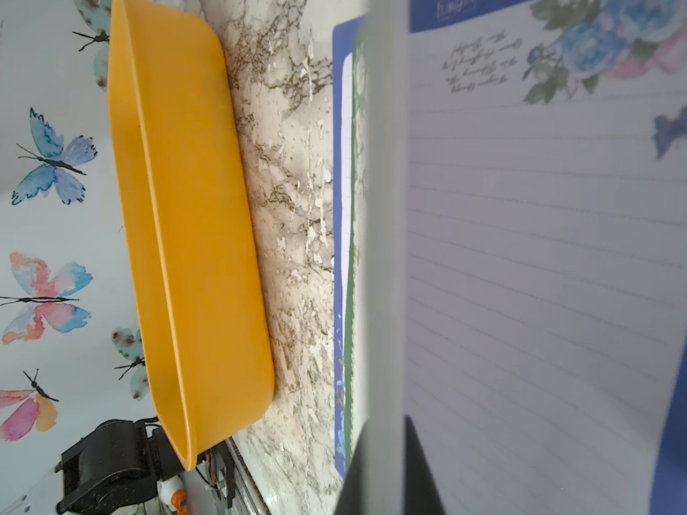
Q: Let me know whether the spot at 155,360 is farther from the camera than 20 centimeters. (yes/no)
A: yes
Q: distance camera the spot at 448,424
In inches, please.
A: About 6.0 inches.
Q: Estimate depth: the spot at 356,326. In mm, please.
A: The camera is 203 millimeters from the spot at 356,326.
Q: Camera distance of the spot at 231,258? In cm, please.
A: It's 28.5 centimeters away.
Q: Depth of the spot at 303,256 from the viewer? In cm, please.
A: It's about 24.6 centimeters away.
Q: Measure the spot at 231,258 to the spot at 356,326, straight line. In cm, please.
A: Around 12.9 centimeters.
